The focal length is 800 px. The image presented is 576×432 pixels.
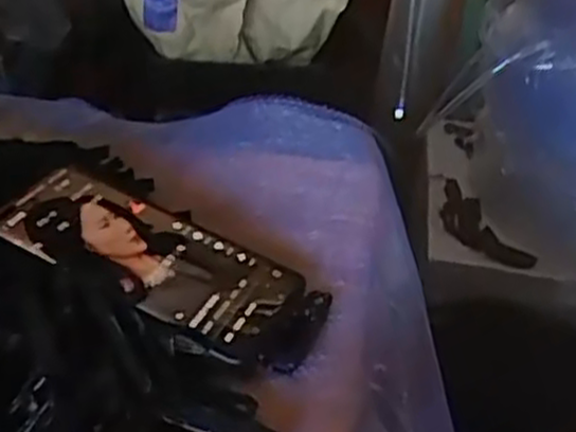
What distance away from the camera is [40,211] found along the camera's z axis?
1.425ft

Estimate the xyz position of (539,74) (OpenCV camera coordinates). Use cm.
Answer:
(25.6, -14.4, 82.0)

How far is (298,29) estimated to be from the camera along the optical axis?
50.40 inches

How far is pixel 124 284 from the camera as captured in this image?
1.329ft

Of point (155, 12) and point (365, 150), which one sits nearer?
point (365, 150)

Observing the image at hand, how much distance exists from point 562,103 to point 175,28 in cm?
58.2

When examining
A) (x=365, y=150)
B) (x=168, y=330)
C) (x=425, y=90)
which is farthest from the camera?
(x=425, y=90)

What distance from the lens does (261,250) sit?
1.501 ft

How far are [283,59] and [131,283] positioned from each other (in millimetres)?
946

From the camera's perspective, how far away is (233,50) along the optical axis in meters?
1.248

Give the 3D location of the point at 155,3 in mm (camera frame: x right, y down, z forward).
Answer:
(-194, -310, 1170)

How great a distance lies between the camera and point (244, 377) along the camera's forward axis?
381 mm

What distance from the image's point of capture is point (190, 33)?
1.180 m

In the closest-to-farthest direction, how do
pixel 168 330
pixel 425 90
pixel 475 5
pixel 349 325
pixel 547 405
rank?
pixel 168 330 → pixel 349 325 → pixel 547 405 → pixel 475 5 → pixel 425 90

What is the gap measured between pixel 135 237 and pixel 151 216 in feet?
0.073

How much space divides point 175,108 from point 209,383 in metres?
0.898

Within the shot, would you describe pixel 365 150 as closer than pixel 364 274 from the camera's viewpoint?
No

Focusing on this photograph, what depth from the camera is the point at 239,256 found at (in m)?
0.442

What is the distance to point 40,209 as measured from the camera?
1.428 feet

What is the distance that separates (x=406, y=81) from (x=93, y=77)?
1.969ft

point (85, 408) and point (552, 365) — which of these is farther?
point (552, 365)

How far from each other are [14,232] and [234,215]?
13.3cm

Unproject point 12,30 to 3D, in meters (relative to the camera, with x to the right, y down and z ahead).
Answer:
(-0.418, -0.282, 1.214)
